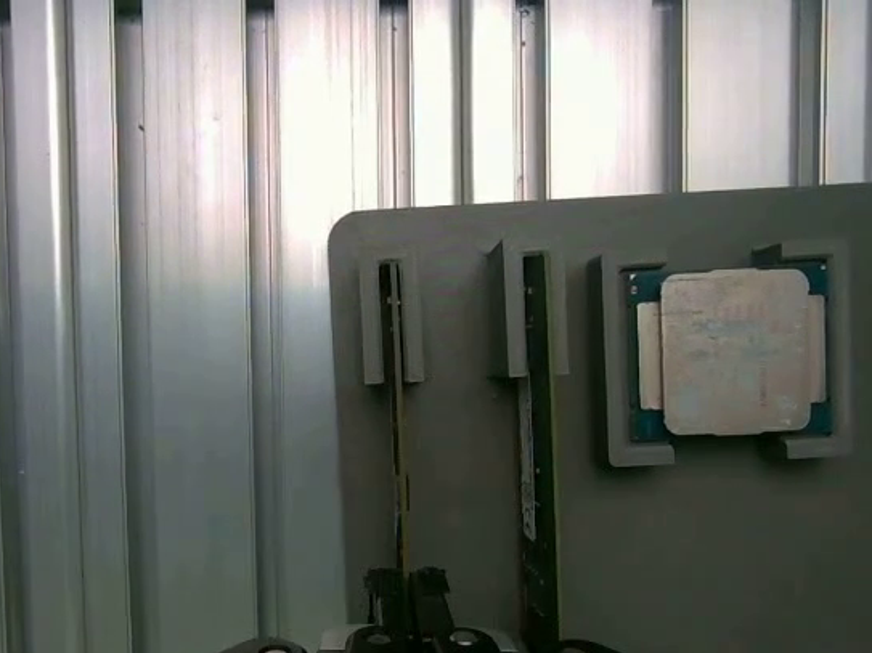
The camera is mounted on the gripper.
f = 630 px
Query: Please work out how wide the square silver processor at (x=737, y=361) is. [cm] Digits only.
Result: 4.3
